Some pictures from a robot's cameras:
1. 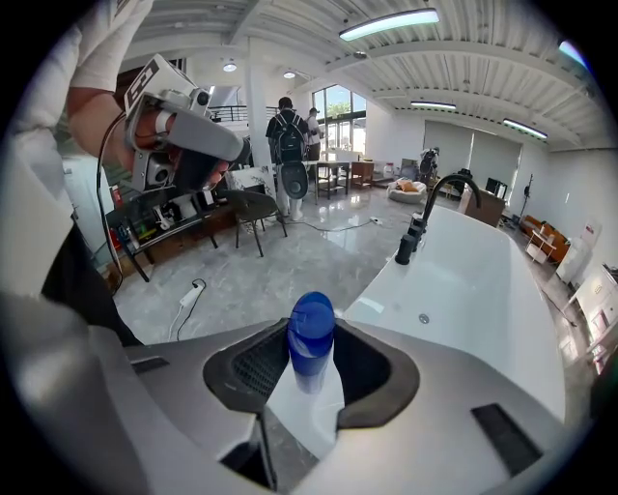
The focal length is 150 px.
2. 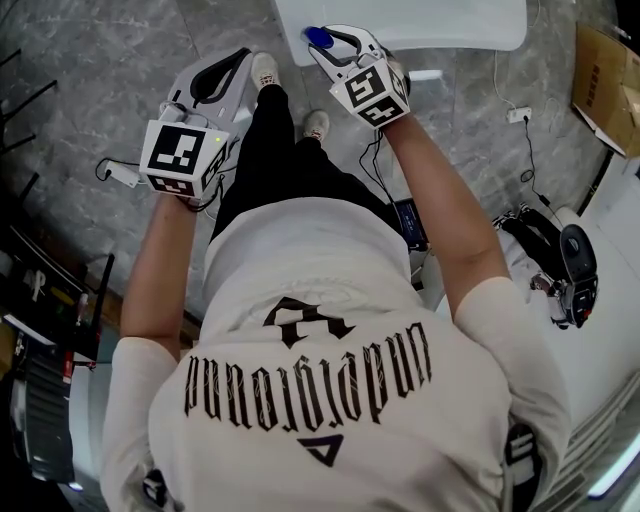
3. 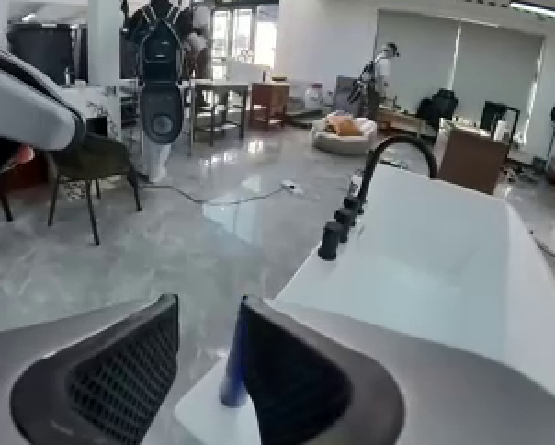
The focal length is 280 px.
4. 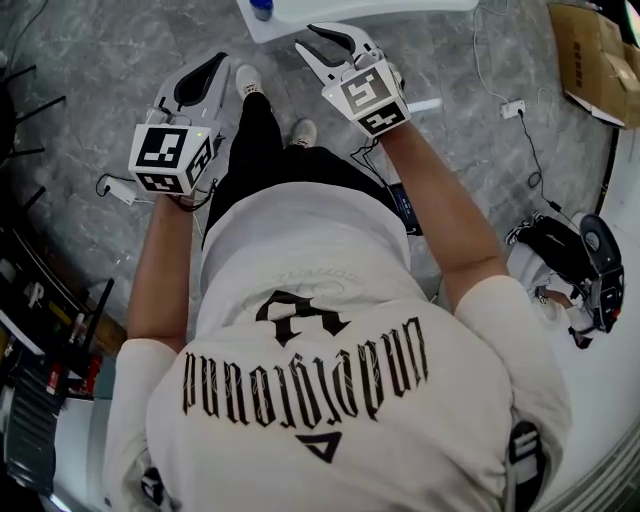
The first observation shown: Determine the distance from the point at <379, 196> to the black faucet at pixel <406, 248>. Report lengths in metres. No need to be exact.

3.4 meters

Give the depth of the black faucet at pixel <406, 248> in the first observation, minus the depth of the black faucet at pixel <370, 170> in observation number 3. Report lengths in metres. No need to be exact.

-0.5 meters

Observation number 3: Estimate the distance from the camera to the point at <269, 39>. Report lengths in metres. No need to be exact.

4.6 meters

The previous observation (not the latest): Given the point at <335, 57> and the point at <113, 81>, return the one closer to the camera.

The point at <113, 81>

